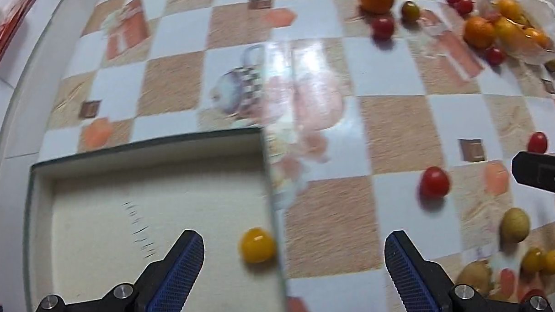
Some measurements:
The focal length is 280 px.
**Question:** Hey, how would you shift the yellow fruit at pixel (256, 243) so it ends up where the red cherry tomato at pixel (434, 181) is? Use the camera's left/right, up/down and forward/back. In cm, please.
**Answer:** right: 11.7 cm, up: 3.4 cm and forward: 1.4 cm

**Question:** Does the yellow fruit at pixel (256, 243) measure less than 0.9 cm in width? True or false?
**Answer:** false

